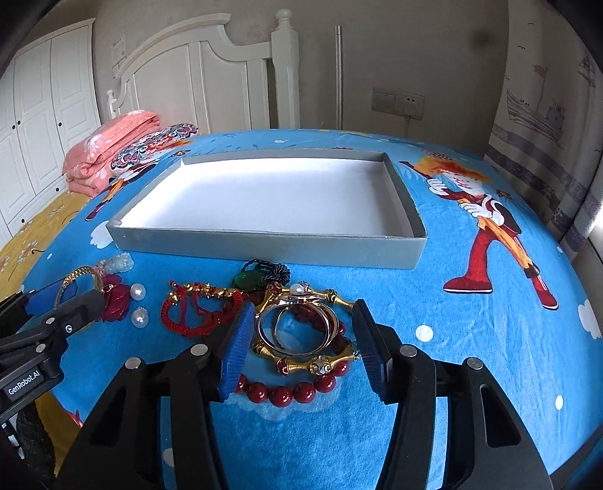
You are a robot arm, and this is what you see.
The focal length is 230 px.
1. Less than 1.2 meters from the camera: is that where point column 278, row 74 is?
Yes.
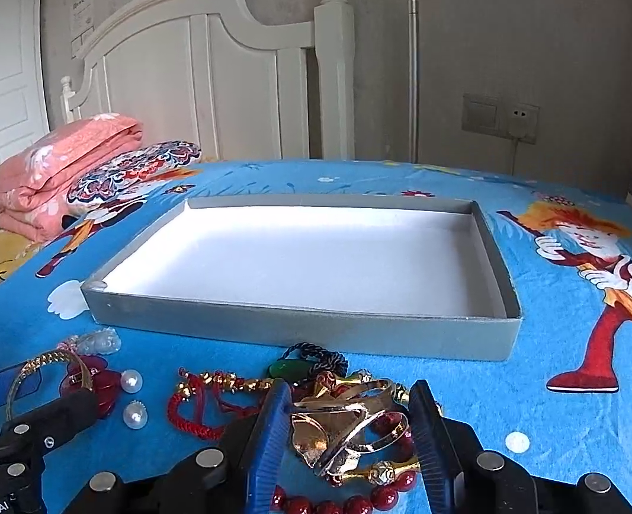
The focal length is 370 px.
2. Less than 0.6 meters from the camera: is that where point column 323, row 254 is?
Yes.
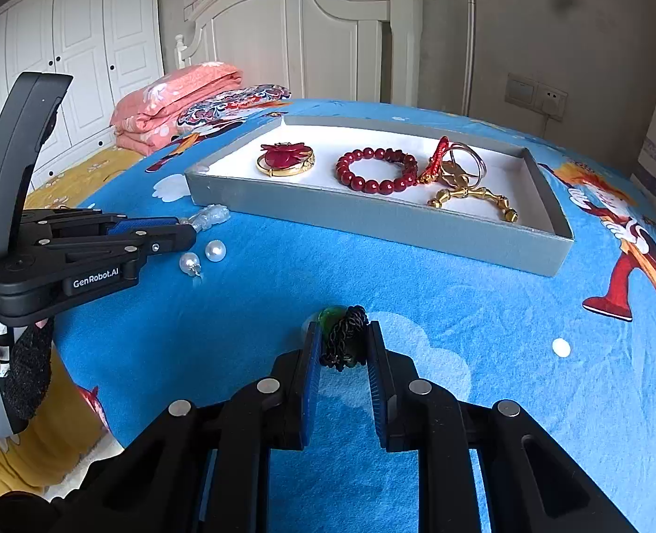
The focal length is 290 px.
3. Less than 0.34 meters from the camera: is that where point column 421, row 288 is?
Yes.
